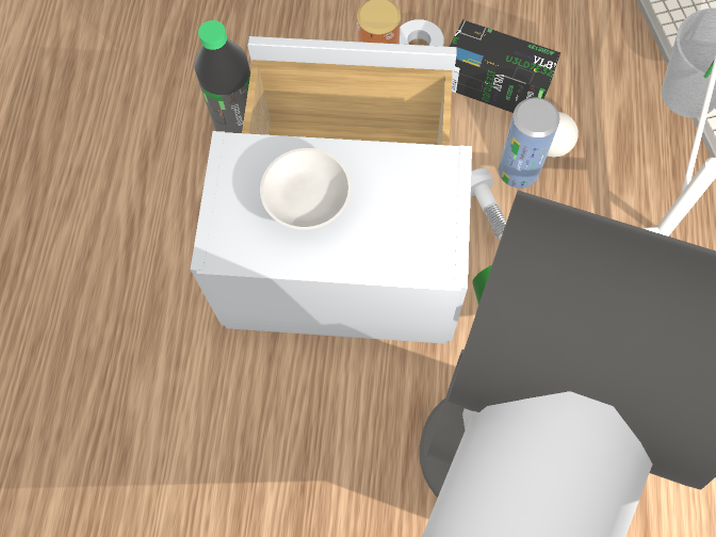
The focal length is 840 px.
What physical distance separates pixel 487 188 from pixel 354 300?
26.8 centimetres

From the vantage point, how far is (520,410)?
36.2 cm

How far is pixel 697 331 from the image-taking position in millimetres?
344

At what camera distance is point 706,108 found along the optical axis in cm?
81.8

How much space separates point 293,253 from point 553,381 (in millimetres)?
519

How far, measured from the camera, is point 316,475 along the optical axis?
0.947 metres

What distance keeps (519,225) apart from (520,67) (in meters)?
0.741

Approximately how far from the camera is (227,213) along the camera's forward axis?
2.843 feet

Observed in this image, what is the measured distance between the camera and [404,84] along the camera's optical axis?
99.8 centimetres

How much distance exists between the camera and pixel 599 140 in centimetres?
109.8

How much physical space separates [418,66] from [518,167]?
0.573ft

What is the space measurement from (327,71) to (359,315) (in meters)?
0.292

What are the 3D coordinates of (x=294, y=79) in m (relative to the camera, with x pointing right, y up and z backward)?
(-0.076, 0.227, -1.006)

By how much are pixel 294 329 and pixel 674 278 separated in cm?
67.8

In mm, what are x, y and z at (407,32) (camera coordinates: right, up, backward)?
(67, 321, -1143)

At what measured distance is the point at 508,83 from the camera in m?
1.062

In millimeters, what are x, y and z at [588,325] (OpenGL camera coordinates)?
(96, -24, -348)

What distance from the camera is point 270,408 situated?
38.42 inches
